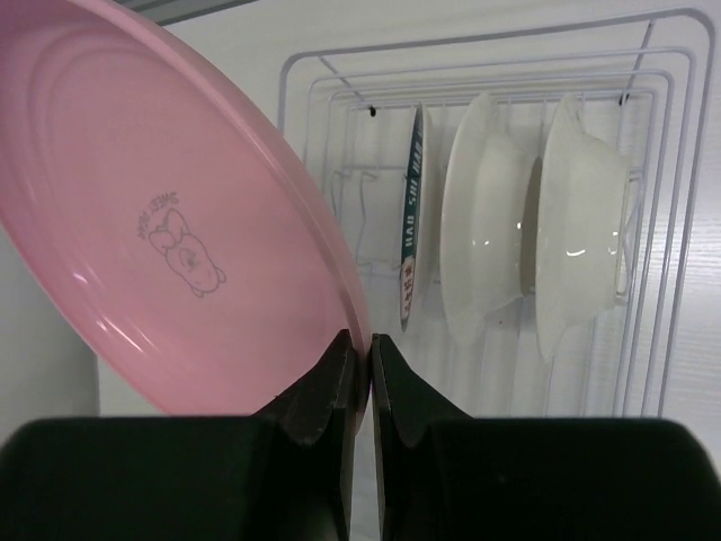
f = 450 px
- the dish rack located at (x=665, y=169) depth estimate: 35.9 centimetres
- depth of the surface at (x=36, y=49): 14.1 centimetres
- the dish rack located at (x=665, y=169) to the surface at (x=611, y=113) straight line: 6.4 centimetres
